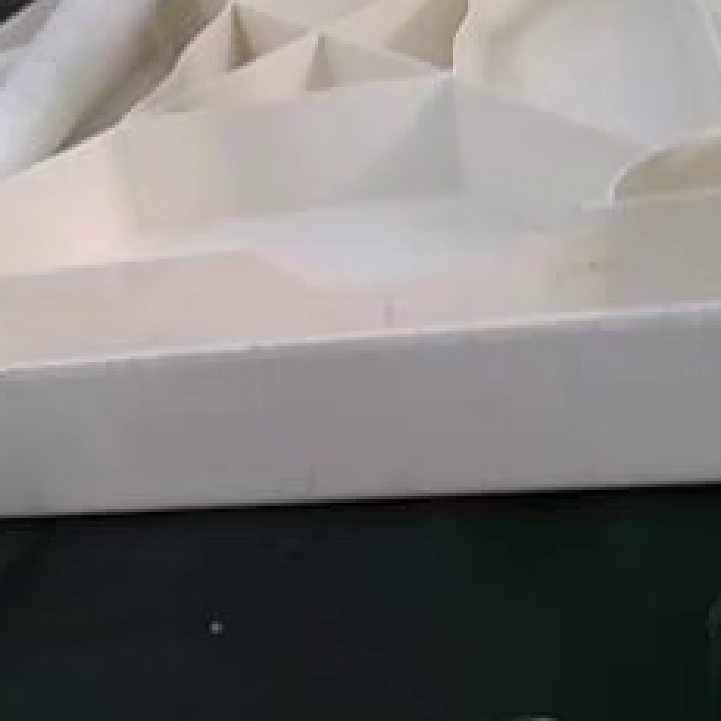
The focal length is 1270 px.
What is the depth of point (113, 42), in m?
0.451
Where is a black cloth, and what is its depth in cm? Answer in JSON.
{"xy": [160, 681], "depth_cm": 20.8}
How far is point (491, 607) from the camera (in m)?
0.202
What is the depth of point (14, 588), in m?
0.234
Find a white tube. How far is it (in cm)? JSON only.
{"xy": [85, 45], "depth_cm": 43.4}
